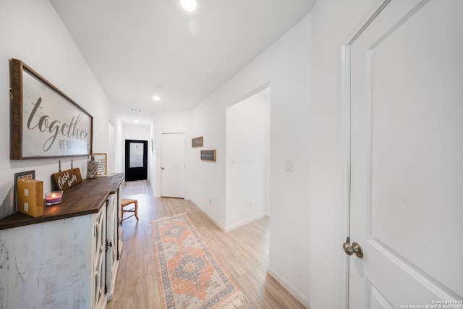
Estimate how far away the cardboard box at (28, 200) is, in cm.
72.9
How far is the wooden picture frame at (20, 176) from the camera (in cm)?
86.8
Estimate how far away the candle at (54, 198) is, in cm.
88.1
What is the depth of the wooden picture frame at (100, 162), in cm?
235.7
